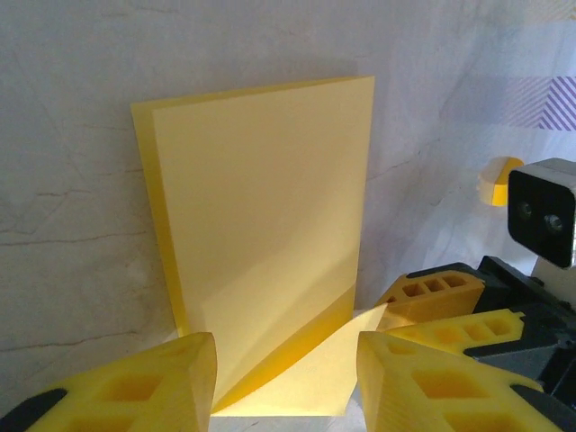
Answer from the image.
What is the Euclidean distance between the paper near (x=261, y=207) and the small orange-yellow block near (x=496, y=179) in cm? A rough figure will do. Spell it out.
Forty-one centimetres
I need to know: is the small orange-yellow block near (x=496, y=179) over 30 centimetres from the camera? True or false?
True
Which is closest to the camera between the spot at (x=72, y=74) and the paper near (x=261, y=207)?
The spot at (x=72, y=74)
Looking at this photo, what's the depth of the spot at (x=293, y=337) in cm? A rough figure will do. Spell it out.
Thirteen centimetres
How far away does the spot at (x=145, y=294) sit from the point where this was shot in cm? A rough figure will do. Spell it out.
Nine centimetres
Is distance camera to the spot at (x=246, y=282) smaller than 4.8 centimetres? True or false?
False
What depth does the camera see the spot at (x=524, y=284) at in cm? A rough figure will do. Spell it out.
Eighteen centimetres
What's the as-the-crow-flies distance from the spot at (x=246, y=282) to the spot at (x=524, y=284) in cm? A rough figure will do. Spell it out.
Sixteen centimetres
